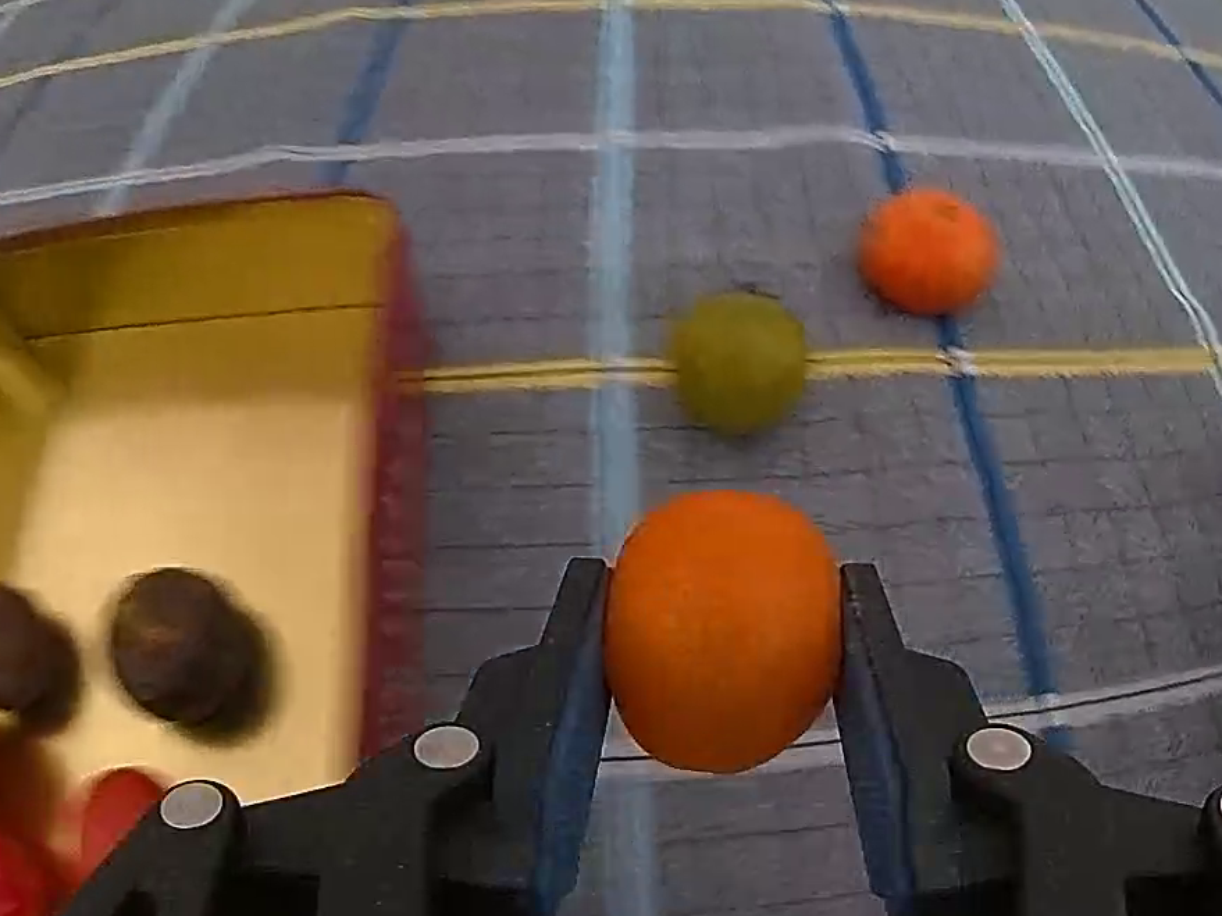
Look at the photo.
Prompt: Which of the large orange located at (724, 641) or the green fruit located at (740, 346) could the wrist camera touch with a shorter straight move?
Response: the large orange

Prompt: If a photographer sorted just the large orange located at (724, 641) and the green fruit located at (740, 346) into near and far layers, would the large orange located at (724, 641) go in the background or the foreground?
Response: the foreground

